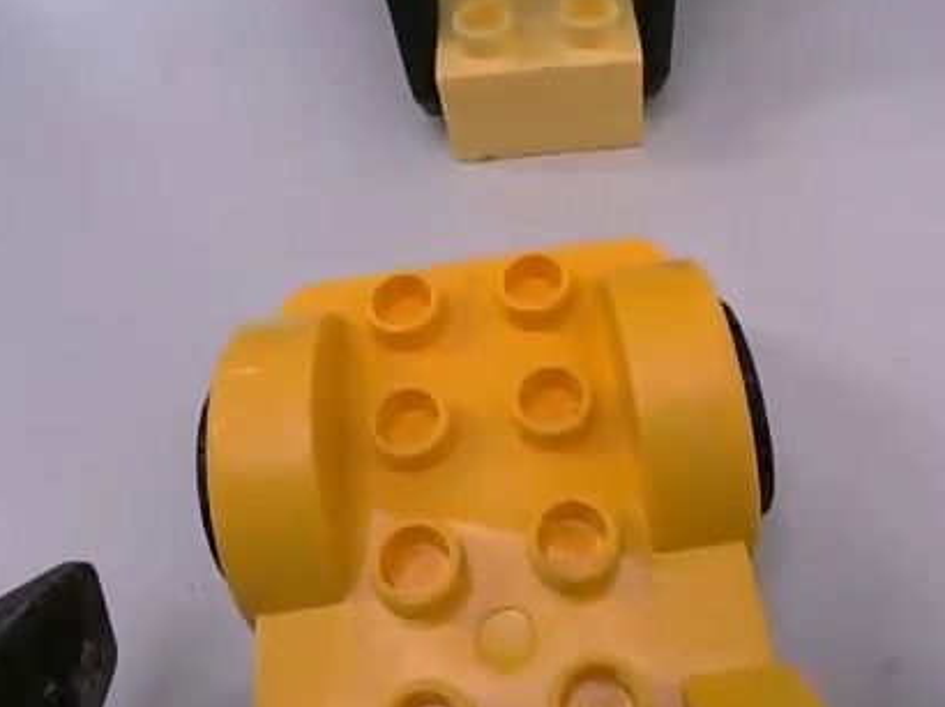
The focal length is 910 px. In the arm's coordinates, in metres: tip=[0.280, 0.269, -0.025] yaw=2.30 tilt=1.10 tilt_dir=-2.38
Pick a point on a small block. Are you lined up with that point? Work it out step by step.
Small block: at (542, 116)
Spot straight below the gripper: (551, 611)
Gap right in the picture ≈ -0.002 m
Gap up in the picture ≈ 0.081 m
Picture right, in the arm's axes = (cos(yaw), sin(yaw)) = (cos(2.30), sin(2.30)) = (-0.666, 0.746)
Picture up, in the arm's axes = (-sin(yaw), cos(yaw)) = (-0.746, -0.666)
Move = gap right · picture right + gap up · picture up = -0.002 · (-0.666, 0.746) + 0.081 · (-0.746, -0.666) = (-0.059, -0.055) m
Goal = tip + move = (0.280, 0.269) + (-0.059, -0.055) = (0.221, 0.214) m
Distance to move = √((-0.059)² + (-0.055)²) = 0.081 m
Lined up (within 0.02 m)? 0.081 ≥ 0.02, so no
